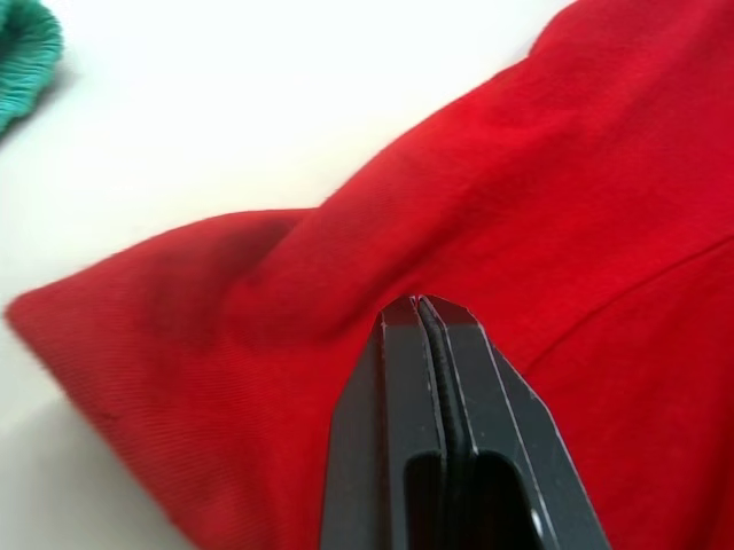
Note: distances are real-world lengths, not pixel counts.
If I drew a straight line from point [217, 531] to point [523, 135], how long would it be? 10.5 cm
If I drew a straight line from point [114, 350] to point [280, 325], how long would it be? 3.0 cm
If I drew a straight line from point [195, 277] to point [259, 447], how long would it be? 3.7 cm
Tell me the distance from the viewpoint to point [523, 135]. 11.1 cm.
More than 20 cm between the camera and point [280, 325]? No
